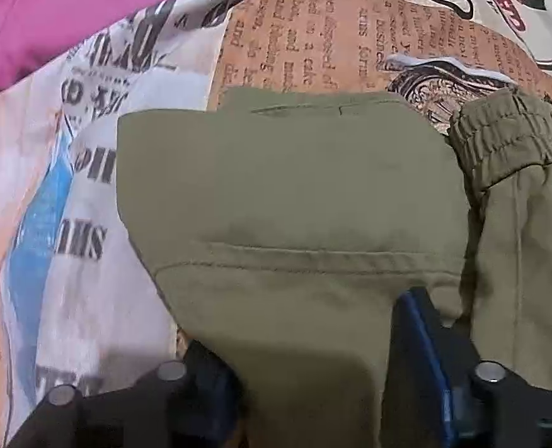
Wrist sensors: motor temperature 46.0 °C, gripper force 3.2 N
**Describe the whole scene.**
An olive green garment with stitched seams lies on a sheet printed with newspaper-style text. Dark, blurry gripper fingers reach in from the bottom of the view. A patch of bright pink shows in the top left corner.

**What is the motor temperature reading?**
The motor temperature reading is 46.0 °C.

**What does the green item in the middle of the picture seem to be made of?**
It seems to be made of woven cloth.

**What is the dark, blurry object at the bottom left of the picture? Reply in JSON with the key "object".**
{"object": "gripper finger"}

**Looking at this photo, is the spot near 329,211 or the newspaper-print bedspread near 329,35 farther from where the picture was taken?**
the newspaper-print bedspread

